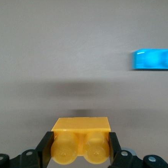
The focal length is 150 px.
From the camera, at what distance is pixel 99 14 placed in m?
0.249

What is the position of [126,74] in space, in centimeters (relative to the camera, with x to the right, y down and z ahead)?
(7.6, -1.7, 26.2)

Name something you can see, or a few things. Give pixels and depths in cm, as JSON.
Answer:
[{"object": "block", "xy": [80, 137], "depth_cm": 15.6}]

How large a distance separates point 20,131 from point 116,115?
18.1 centimetres

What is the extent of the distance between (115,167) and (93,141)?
0.177 feet

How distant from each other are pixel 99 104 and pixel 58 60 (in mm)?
108

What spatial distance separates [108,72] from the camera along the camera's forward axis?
10.33 inches

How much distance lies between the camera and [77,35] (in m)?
0.255

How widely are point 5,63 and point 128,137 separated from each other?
262 mm

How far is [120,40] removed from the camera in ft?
0.833

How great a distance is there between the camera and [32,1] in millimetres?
250

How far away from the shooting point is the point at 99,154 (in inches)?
5.56

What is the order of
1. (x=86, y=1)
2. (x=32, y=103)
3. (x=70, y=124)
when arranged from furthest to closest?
1. (x=32, y=103)
2. (x=86, y=1)
3. (x=70, y=124)

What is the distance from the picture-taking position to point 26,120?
0.278m

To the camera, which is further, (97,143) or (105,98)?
(105,98)

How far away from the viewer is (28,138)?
0.927ft

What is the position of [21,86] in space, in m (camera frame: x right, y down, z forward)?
(-0.113, 0.003, 0.270)

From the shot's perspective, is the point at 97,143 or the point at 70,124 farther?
the point at 70,124
